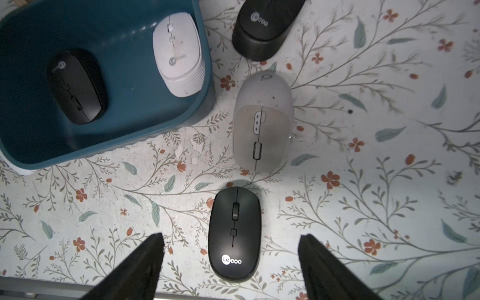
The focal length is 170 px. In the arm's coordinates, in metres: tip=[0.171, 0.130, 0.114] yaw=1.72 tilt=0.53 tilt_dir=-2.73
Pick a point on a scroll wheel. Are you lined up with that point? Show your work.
Scroll wheel: at (235, 204)
Going straight down, the gripper lands at: (246, 200)
Error right in the picture ≈ -0.013 m
Error up in the picture ≈ -0.004 m
Picture right, in the arm's axes = (cos(yaw), sin(yaw)) = (cos(1.72), sin(1.72)) = (-0.149, 0.989)
Picture up, in the arm's axes = (-sin(yaw), cos(yaw)) = (-0.989, -0.149)
Move = error right × picture right + error up × picture up = -0.013 × (-0.149, 0.989) + (-0.004) × (-0.989, -0.149) = (0.006, -0.012) m
New position = tip + move = (0.171, 0.130) + (0.006, -0.012) = (0.177, 0.118) m
Length of the move = √(0.006² + (-0.012)²) = 0.013 m
Lined up (within 0.02 m)? 0.013 < 0.02, so yes
